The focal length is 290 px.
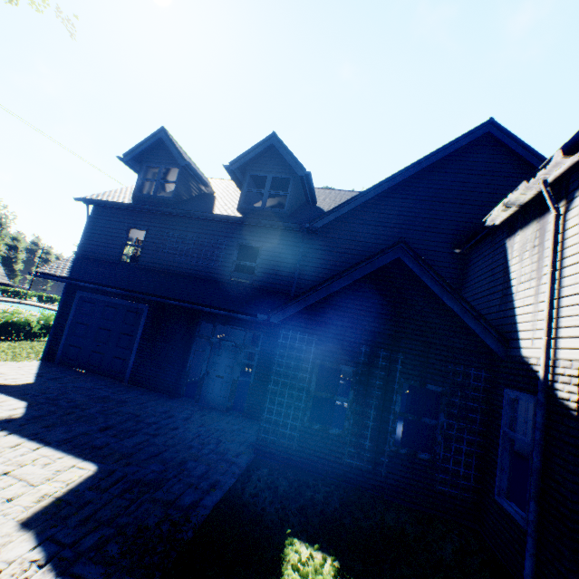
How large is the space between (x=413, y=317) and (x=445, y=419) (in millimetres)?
2353

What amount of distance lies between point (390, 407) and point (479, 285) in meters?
4.23

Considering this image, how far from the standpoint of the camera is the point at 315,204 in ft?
42.0

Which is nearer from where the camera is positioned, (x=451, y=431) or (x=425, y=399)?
(x=451, y=431)

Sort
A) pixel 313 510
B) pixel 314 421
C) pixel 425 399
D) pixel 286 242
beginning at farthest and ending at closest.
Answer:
pixel 286 242, pixel 314 421, pixel 425 399, pixel 313 510

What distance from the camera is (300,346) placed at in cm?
742

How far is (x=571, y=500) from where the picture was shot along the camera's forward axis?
3873mm

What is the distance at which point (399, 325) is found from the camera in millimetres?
7062

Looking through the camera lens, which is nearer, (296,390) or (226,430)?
(296,390)

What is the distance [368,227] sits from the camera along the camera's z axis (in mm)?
10226

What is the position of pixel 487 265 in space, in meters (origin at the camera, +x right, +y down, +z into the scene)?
(5.26, -0.65, 7.69)

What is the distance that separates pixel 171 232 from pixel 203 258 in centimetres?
187

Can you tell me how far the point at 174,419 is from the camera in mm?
8266

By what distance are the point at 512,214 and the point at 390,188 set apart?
4.40 m

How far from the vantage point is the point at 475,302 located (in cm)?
808

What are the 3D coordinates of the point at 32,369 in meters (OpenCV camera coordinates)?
(-9.06, 2.80, 10.21)

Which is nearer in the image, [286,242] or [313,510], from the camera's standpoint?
[313,510]

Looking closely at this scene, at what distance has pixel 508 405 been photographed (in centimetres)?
572

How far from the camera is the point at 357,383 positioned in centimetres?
697

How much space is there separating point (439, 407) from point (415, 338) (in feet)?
5.20

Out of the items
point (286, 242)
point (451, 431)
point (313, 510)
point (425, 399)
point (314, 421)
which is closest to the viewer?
point (313, 510)

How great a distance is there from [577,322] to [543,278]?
124 cm

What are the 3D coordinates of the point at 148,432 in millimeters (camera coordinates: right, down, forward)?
(-3460, 3499, 7094)
